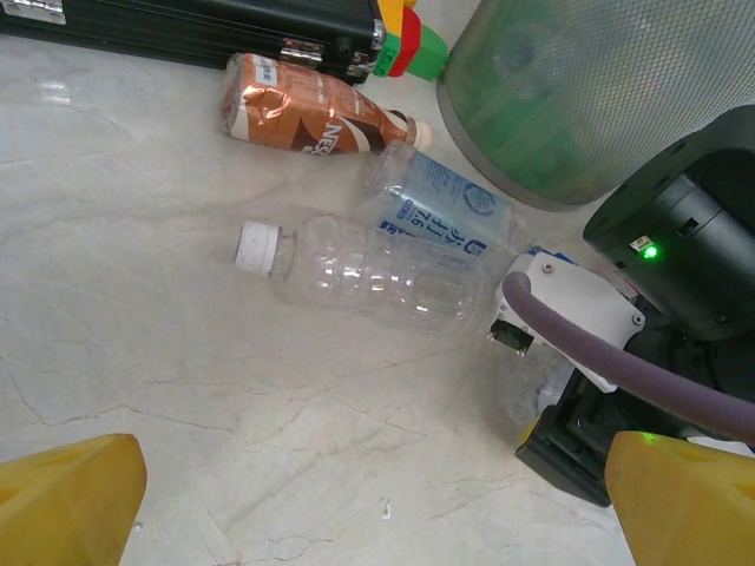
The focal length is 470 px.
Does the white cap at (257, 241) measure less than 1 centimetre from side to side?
No.
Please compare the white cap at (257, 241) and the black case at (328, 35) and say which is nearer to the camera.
The white cap sits closer.
